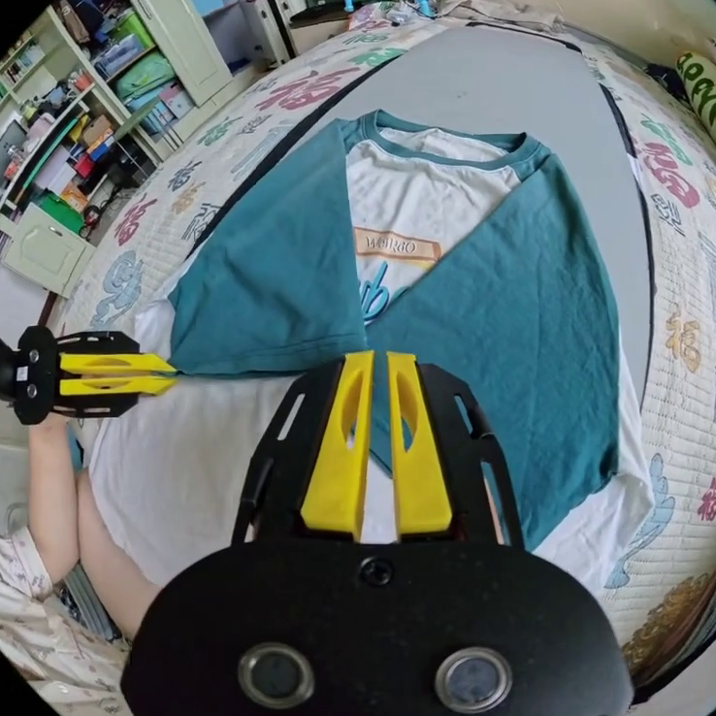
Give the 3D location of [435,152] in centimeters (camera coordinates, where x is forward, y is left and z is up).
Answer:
(41.6, -13.9, 38.5)

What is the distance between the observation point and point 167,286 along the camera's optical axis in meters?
0.49

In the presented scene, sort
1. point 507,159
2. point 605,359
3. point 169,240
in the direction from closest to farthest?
point 605,359
point 507,159
point 169,240

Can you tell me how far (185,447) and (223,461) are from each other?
87 millimetres

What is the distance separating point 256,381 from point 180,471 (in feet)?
0.69

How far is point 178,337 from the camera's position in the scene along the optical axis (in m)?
0.44

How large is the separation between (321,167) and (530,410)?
1.834ft

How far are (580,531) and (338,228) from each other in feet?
1.86

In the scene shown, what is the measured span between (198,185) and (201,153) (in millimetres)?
245

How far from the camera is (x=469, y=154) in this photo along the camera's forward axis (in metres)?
0.40

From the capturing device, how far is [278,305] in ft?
1.32

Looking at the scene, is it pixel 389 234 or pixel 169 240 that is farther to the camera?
pixel 169 240

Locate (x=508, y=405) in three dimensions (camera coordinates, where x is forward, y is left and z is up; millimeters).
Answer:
(292, -179, -56)

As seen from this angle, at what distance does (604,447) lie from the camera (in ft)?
0.79

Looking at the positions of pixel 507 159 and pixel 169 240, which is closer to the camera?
pixel 507 159

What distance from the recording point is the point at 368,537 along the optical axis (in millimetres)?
295

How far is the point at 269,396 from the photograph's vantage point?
0.37 m

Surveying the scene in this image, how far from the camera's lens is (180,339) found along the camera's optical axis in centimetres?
44.1

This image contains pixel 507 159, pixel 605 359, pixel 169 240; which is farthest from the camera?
pixel 169 240

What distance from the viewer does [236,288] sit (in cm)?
43.5

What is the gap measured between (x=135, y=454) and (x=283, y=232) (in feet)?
1.67

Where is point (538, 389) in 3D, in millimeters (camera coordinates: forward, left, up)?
(286, -219, -38)
